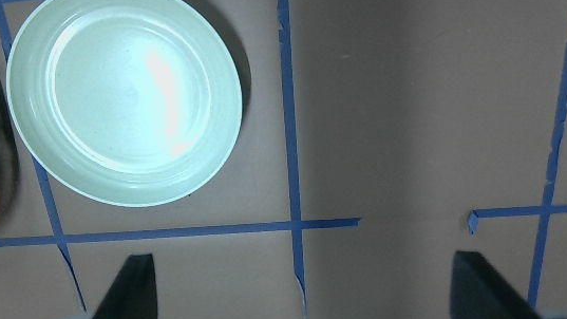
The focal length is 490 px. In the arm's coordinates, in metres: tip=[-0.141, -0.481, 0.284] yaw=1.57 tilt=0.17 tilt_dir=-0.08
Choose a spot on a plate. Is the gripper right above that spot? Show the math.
Plate: pixel (124, 85)
Spot straight below the gripper: (291, 69)
Gap right in the image ~ -0.143 m
Gap up in the image ~ -0.010 m
Image right, in the arm's axes = (cos(yaw), sin(yaw)) = (cos(1.57), sin(1.57)) = (0.001, 1.000)
Image up, in the arm's axes = (-sin(yaw), cos(yaw)) = (-1.000, 0.001)
Move = gap right * image right + gap up * image up = -0.143 * (0.001, 1.000) + (-0.010) * (-1.000, 0.001) = (0.010, -0.143) m
New position = tip + move = (-0.141, -0.481) + (0.010, -0.143) = (-0.131, -0.624) m
Distance to move = sqrt(0.010**2 + (-0.143)**2) = 0.143 m
Lined up (within 0.02 m)? 0.143 >= 0.02, so no
